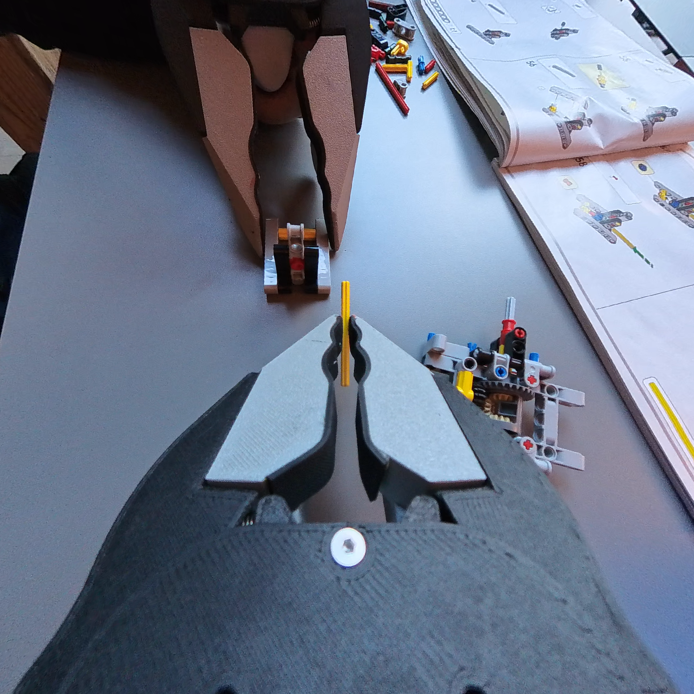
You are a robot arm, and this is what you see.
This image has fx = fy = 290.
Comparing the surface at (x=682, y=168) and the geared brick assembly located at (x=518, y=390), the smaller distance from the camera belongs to the geared brick assembly located at (x=518, y=390).
